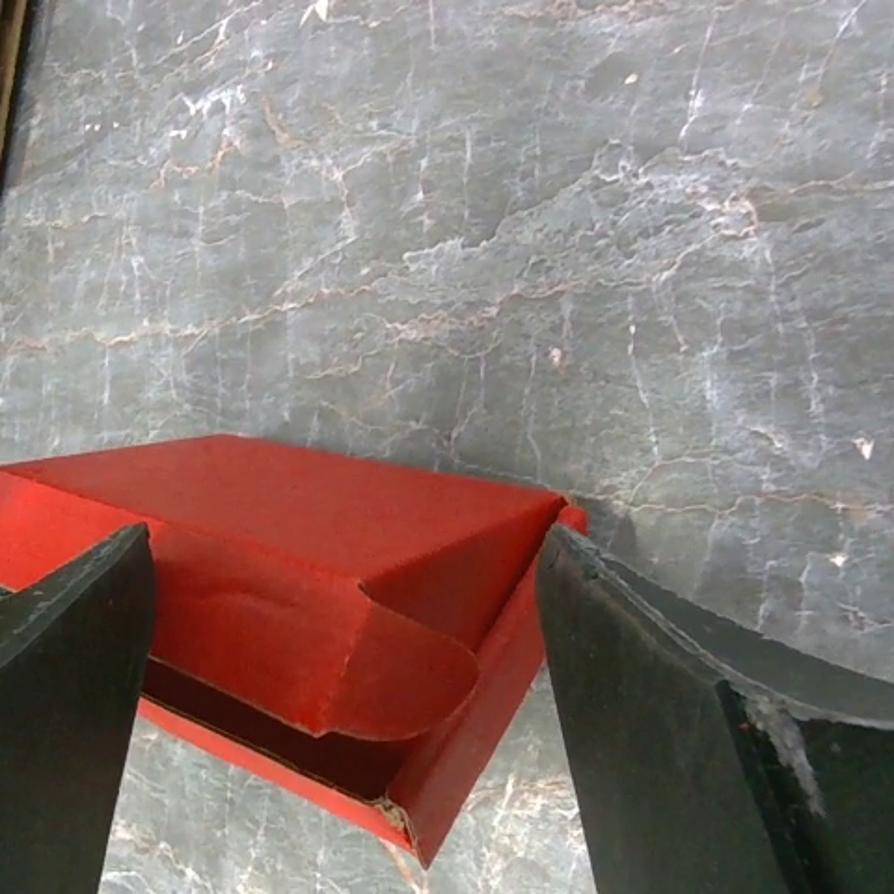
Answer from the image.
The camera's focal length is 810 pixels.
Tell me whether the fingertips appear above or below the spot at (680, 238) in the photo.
below
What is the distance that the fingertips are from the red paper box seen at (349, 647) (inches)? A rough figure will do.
around 1 inch
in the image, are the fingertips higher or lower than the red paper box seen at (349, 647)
higher
